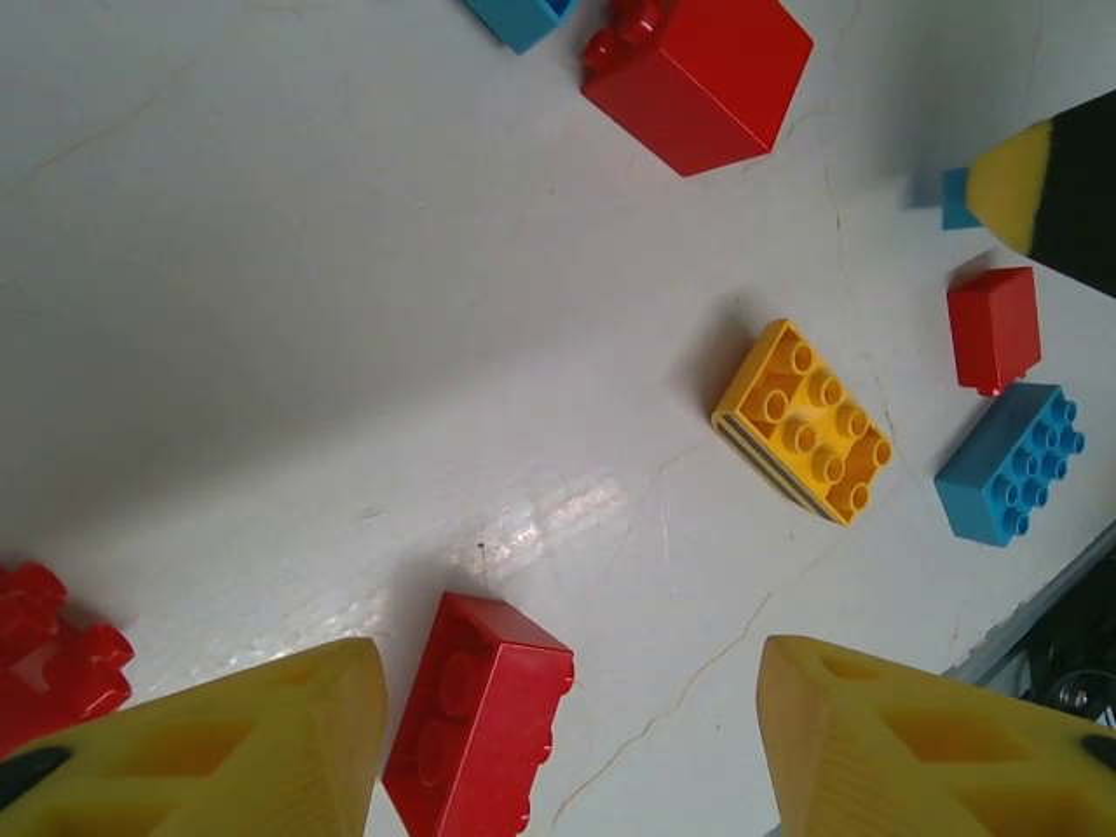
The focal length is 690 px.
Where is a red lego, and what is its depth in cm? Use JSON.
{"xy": [494, 679], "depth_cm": 13.9}
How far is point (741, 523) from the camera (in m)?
0.214
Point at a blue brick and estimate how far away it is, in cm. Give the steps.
Position in the image: (994, 480)
Edges: (958, 534), (1064, 398)
Size in the image = sqrt((1064 - 958)^2 + (534 - 398)^2) = 172 px
Real size ≈ 6.8 cm
Distance from the camera = focal length * real size / size in the image = 690 * 6.8 / 172 = 27.3 cm
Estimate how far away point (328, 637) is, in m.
0.152
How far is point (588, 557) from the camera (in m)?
0.186
